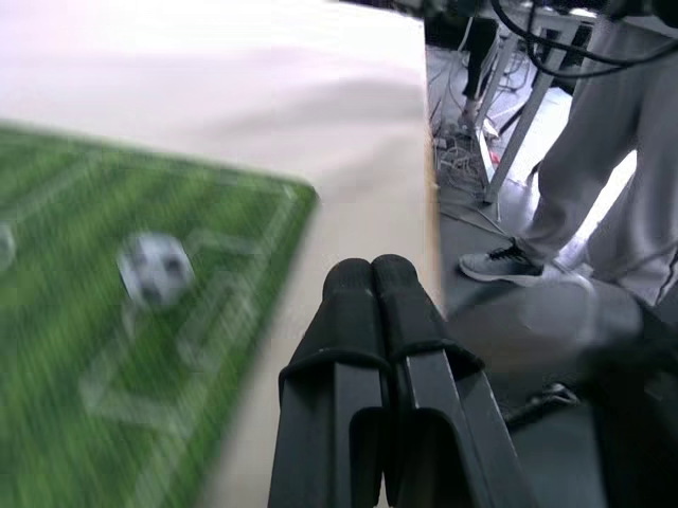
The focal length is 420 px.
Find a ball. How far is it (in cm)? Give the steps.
Pixel: (154, 269)
Edges: (123, 281), (186, 256)
Apparent size = √((186 - 123)² + (281 - 256)²) = 68 px
True size ≈ 2.3 cm
Depth = focal length × true size / apparent size = 420 × 2.3 / 68 = 14.2 cm
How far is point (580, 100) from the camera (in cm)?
88.7
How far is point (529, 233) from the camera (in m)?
1.094
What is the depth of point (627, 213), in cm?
86.4
